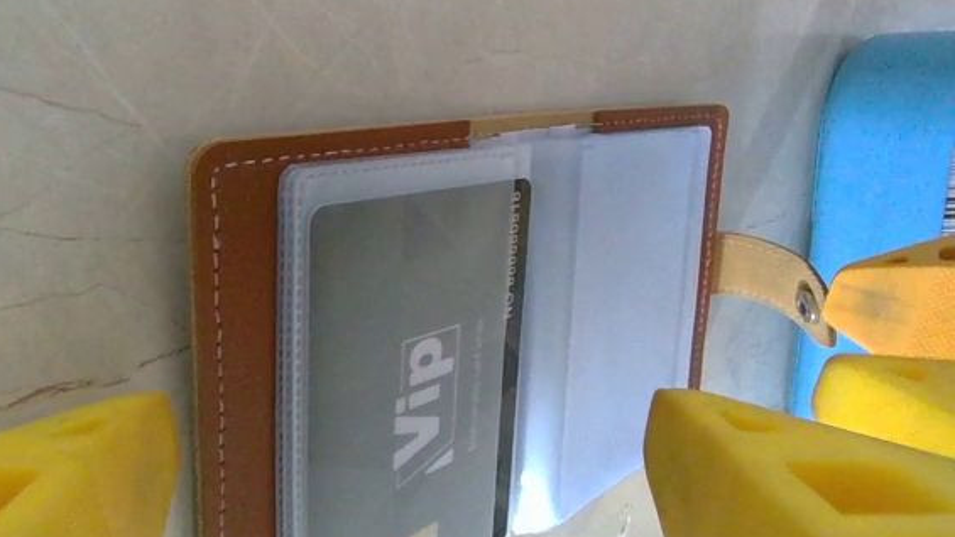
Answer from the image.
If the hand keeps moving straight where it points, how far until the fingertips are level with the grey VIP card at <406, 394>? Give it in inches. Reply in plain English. Projected onto the approach axis, the distance from the fingertips to the grey VIP card at <406, 394> comes to 1.0 in.
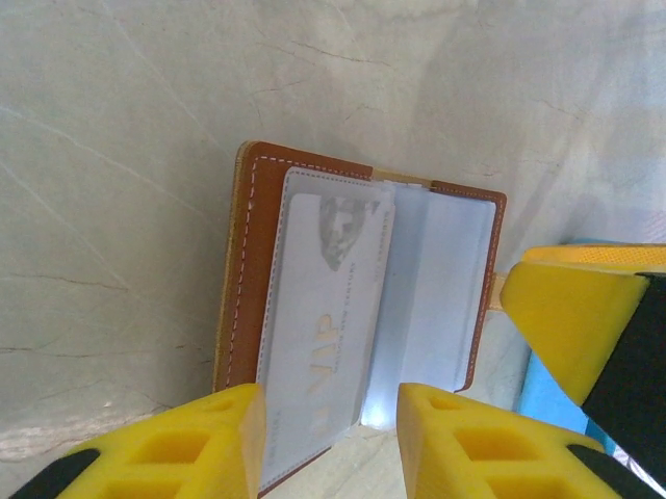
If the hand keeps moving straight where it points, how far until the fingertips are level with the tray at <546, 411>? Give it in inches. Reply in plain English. Projected onto the approach axis, the distance from the fingertips to the tray at <546, 411> comes to 4.8 in.
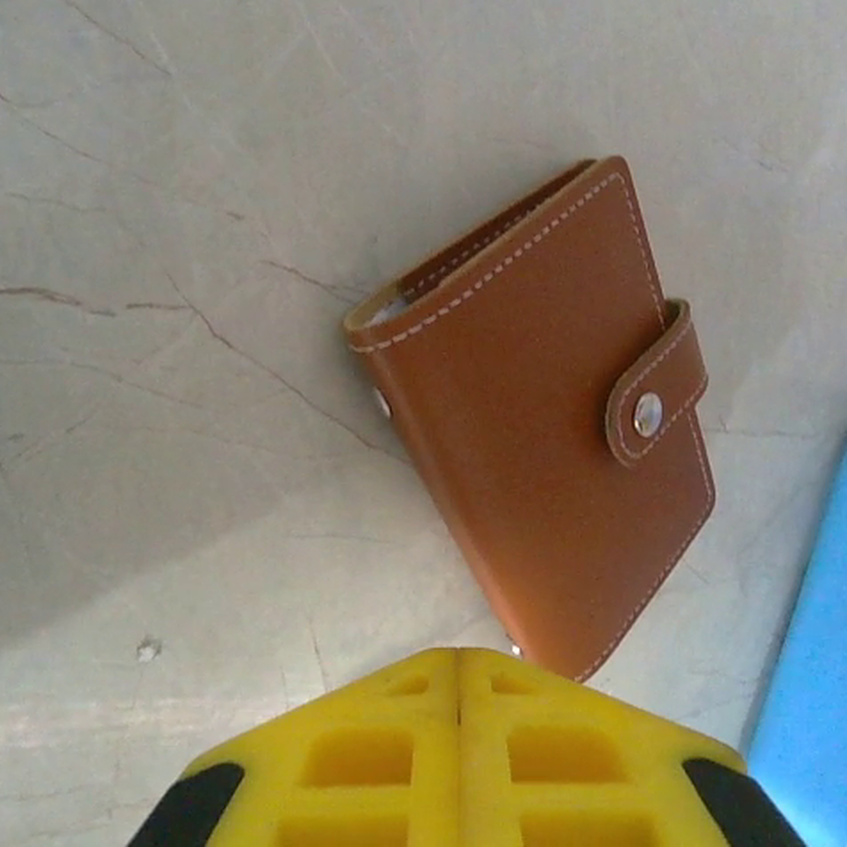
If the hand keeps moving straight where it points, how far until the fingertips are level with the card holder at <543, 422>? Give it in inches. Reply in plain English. Projected onto the approach axis, the distance from the fingertips to the card holder at <543, 422> comes to 2.5 in.
